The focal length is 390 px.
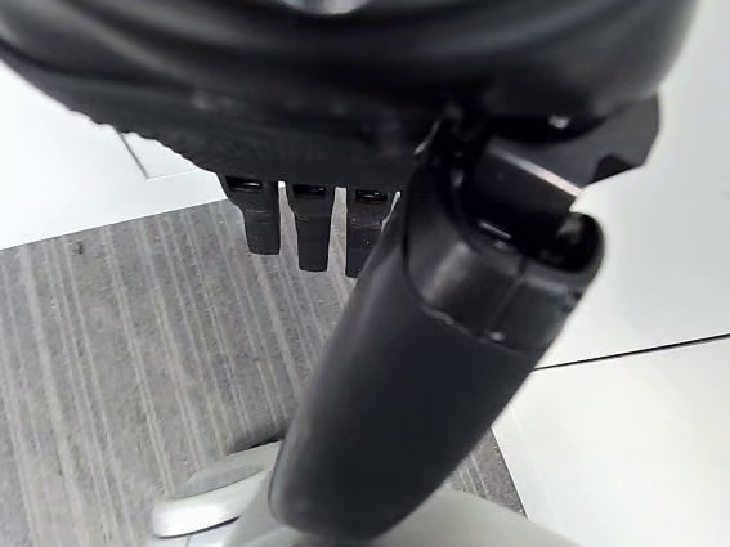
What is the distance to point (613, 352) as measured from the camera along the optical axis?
0.380 m

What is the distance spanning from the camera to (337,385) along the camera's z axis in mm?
64

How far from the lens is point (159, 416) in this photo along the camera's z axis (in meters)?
0.577

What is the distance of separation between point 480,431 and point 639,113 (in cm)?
5.4

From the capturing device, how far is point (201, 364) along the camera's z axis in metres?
0.611

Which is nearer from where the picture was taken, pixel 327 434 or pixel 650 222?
pixel 327 434

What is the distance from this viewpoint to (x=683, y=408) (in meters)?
0.321

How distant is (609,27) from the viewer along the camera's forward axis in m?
0.043

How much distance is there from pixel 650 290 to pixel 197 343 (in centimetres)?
59.2

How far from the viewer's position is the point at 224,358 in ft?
2.034

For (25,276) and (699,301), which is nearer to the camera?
(699,301)

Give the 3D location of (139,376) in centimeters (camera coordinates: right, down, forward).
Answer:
(-33.4, 15.3, 59.0)

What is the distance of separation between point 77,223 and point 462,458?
2.533ft

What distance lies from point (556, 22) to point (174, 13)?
0.139 feet

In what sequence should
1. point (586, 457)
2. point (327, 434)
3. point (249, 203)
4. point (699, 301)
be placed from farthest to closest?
point (586, 457) > point (699, 301) > point (249, 203) > point (327, 434)

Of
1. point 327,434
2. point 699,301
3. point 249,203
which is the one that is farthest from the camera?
point 699,301

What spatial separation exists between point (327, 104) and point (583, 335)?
0.443 meters

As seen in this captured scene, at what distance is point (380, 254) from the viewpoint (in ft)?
0.193

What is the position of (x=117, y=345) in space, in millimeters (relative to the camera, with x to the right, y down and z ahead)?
(-370, 109, 599)

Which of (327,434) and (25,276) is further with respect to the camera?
(25,276)

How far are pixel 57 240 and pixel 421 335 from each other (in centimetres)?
76.1

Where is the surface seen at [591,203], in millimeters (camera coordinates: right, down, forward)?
(206, -63, 349)

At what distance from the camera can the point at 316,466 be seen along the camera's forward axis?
0.071 meters
